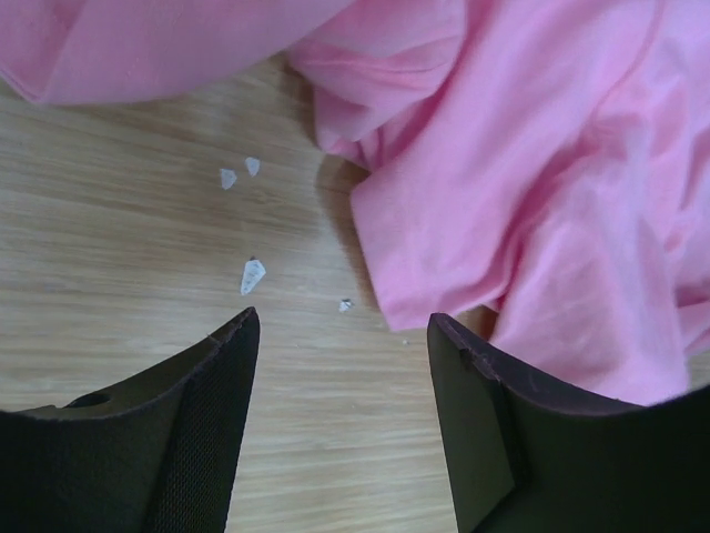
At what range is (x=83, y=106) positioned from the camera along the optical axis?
136 mm

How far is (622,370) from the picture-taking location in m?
0.19

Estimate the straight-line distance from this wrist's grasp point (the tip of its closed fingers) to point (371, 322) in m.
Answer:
0.07

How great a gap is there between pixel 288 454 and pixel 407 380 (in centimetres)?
7.3

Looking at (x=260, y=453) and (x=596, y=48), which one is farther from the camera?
(x=260, y=453)

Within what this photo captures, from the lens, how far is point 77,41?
118 mm

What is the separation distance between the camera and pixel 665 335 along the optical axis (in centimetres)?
20.5

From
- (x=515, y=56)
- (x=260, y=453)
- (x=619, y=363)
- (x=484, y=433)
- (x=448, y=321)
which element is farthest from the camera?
(x=260, y=453)

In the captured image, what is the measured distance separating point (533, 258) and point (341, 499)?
0.17 metres

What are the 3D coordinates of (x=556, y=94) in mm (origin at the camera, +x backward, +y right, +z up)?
(-177, 82, 71)

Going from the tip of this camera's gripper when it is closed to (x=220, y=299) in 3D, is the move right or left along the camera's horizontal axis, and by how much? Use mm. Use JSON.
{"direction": "left", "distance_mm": 52}

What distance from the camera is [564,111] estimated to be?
182 mm

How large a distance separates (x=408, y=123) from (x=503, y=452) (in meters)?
0.12

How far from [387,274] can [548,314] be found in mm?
81

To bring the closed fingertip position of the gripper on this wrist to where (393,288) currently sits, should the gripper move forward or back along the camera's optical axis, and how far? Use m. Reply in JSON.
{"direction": "forward", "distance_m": 0.045}

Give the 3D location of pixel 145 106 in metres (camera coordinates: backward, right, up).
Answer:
(-0.143, -0.069, 0.054)

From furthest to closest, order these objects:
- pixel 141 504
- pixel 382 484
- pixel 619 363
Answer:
pixel 382 484 → pixel 619 363 → pixel 141 504

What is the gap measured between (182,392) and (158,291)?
0.10 m

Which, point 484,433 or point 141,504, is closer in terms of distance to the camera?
point 141,504

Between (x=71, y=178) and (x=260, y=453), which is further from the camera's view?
(x=260, y=453)

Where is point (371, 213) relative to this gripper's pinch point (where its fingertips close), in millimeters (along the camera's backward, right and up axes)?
(-20, 9, 40)

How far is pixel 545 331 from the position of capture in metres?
0.21

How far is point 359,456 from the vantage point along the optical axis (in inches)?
9.66

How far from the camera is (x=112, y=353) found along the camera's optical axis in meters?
0.17

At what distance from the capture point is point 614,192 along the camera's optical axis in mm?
193

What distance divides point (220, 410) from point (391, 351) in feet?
0.44

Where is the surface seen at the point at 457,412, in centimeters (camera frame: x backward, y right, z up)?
(-11.1, 2.6, -3.7)
